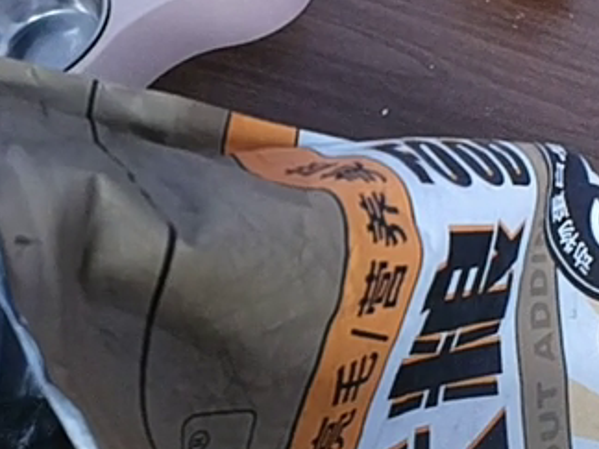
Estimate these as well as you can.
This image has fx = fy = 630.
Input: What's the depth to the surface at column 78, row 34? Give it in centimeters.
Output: Approximately 41.3 centimeters.
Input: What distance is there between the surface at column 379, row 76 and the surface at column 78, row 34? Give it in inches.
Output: About 8.5 inches.
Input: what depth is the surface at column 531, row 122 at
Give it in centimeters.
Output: That's 41.2 centimeters.
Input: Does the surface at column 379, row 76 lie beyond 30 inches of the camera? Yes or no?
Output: no
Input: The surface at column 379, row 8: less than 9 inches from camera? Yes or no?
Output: no
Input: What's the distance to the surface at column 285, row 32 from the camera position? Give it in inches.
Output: 17.5 inches.
